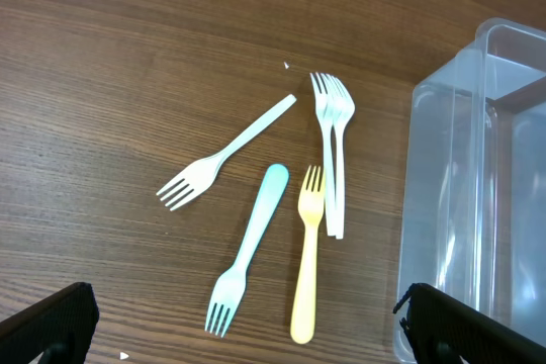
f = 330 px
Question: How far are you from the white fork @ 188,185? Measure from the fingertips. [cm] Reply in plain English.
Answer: Something like 20.9 centimetres.

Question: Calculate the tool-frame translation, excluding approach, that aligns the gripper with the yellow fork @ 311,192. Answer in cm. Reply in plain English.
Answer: Move the gripper 5.6 centimetres to the right and 7.5 centimetres down.

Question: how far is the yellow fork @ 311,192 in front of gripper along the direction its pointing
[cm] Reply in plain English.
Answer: The yellow fork @ 311,192 is 20.8 centimetres ahead.

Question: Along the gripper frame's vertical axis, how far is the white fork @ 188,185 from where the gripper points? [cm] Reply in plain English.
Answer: The up/down offset of the white fork @ 188,185 from the tool axis, in the gripper's own frame, is 5.9 centimetres down.

